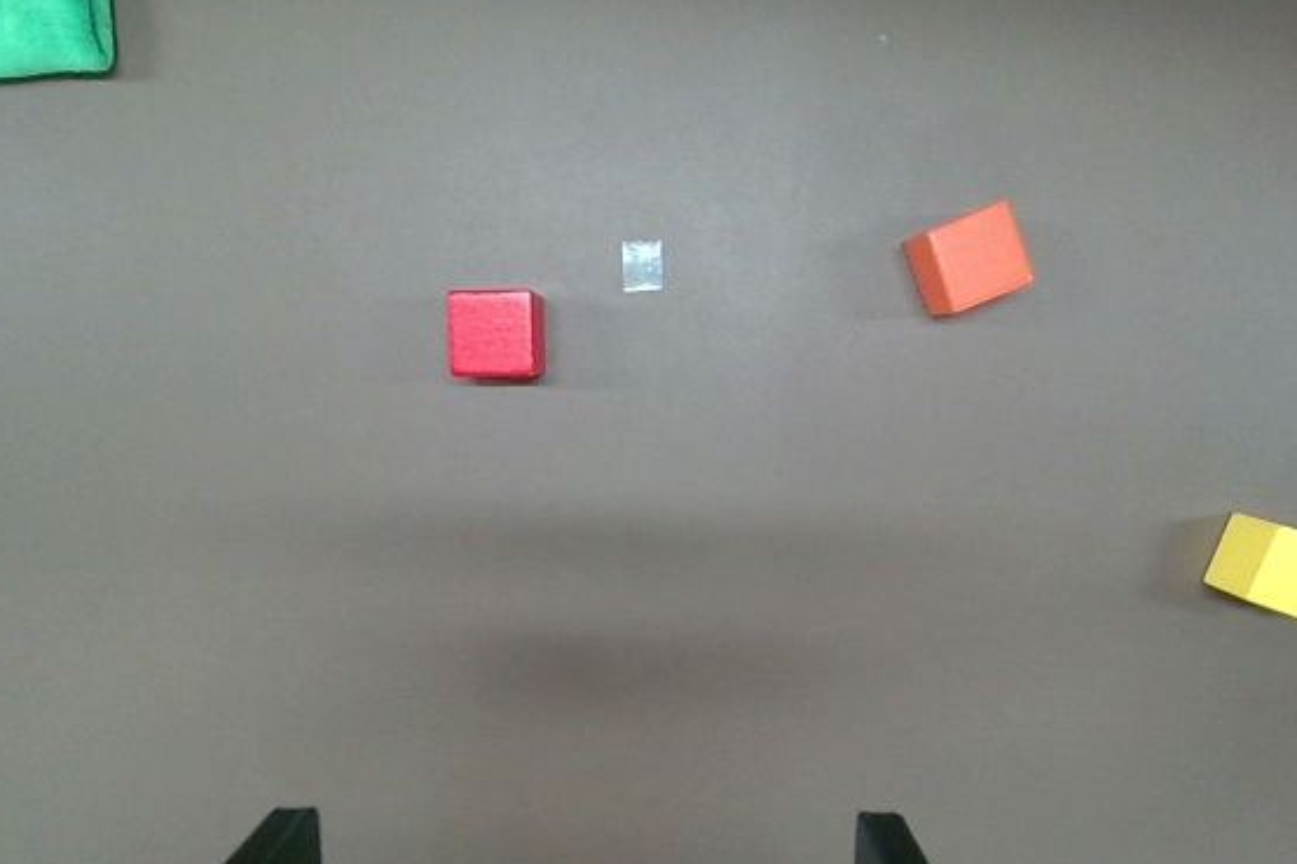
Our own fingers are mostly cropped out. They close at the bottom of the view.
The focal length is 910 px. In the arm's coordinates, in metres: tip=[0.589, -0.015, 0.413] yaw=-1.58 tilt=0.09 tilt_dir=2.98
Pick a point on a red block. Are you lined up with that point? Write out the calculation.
Red block: pixel (492, 321)
Where the gripper would land: (641, 473)
Offset right in the image ≈ -0.083 m
Offset up in the image ≈ 0.095 m
Image right, in the arm's axes = (cos(yaw), sin(yaw)) = (cos(-1.58), sin(-1.58)) = (-0.009, -1.000)
Image up, in the arm's axes = (-sin(yaw), cos(yaw)) = (1.000, -0.009)
Move = offset right * image right + offset up * image up = -0.083 * (-0.009, -1.000) + 0.095 * (1.000, -0.009) = (0.096, 0.082) m
New position = tip + move = (0.589, -0.015) + (0.096, 0.082) = (0.685, 0.067) m
Length of the move = sqrt(0.096^2 + 0.082^2) = 0.126 m
Lined up (within 0.02 m)? 0.126 >= 0.02, so no
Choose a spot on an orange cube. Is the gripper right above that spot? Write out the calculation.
Orange cube: pixel (972, 258)
Where the gripper would land: (641, 473)
Offset right in the image ≈ 0.191 m
Offset up in the image ≈ 0.127 m
Image right, in the arm's axes = (cos(yaw), sin(yaw)) = (cos(-1.58), sin(-1.58)) = (-0.009, -1.000)
Image up, in the arm's axes = (-sin(yaw), cos(yaw)) = (1.000, -0.009)
Move = offset right * image right + offset up * image up = 0.191 * (-0.009, -1.000) + 0.127 * (1.000, -0.009) = (0.125, -0.192) m
New position = tip + move = (0.589, -0.015) + (0.125, -0.192) = (0.714, -0.207) m
Length of the move = sqrt(0.125^2 + (-0.192)^2) = 0.229 m
Lined up (within 0.02 m)? 0.229 >= 0.02, so no
